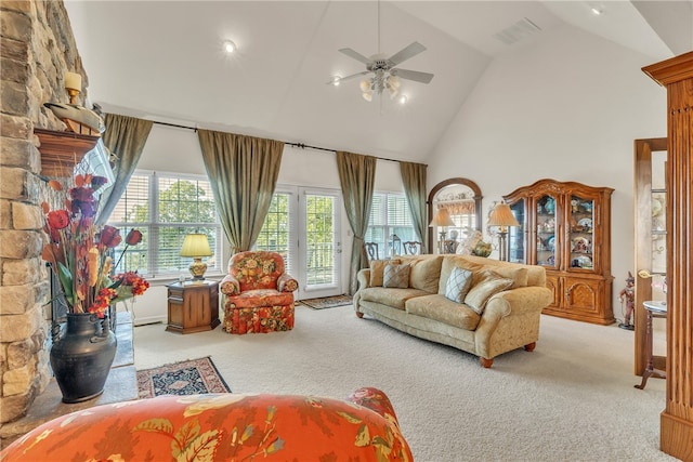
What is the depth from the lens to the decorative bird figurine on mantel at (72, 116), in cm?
189.1
